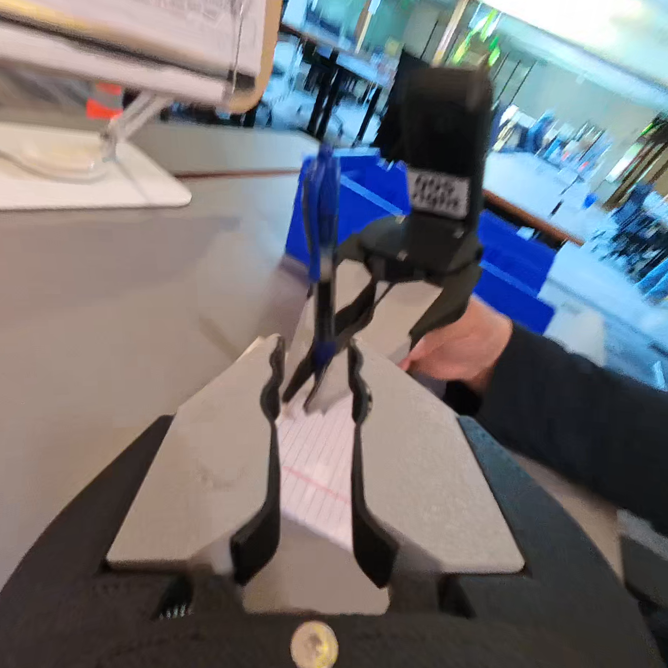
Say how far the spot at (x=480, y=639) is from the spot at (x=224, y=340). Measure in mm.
282 mm

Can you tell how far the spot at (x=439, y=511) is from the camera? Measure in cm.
7.0 cm

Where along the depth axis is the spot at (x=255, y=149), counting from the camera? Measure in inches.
29.0 in

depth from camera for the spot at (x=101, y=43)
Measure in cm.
30.4 cm

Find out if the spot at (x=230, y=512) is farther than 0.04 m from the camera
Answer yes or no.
yes

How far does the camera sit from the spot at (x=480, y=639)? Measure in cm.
4.7 cm

